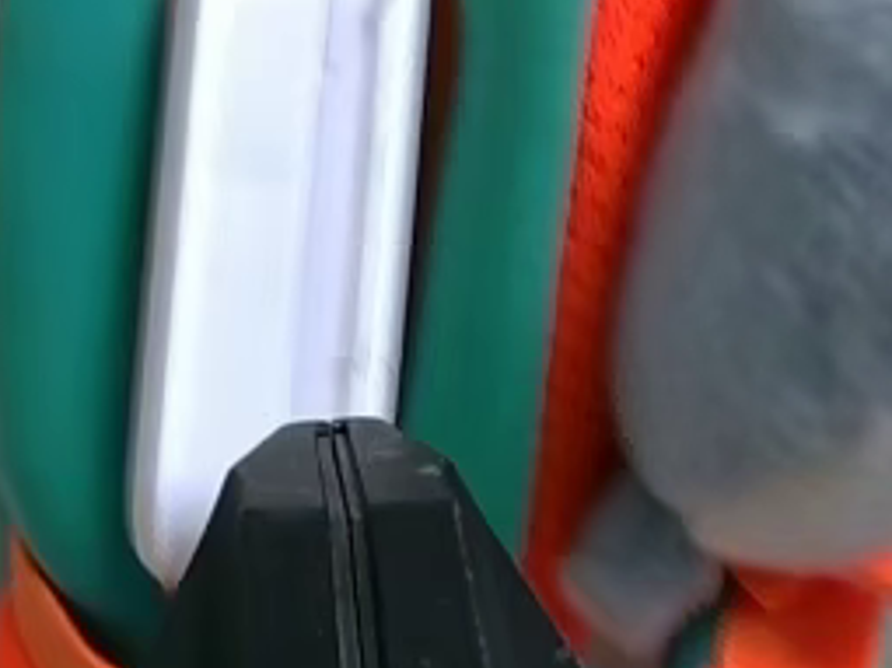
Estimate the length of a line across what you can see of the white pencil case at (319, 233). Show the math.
Real size ≈ 3.0 cm
Edge pixels: (151, 218), (412, 242)
Size in the image = √((412 − 151)² + (242 − 218)²) = 262 px
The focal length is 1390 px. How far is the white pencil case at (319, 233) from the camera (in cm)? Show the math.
Depth = focal length × real size / size in the image = 1390 × 3.0 / 262 = 15.9 cm
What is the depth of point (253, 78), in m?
0.157
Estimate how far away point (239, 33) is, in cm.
15.7
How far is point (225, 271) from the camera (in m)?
0.158
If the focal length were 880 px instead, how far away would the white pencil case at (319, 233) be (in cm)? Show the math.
Depth = focal length × real size / size in the image = 880 × 3.0 / 262 = 10.1 cm
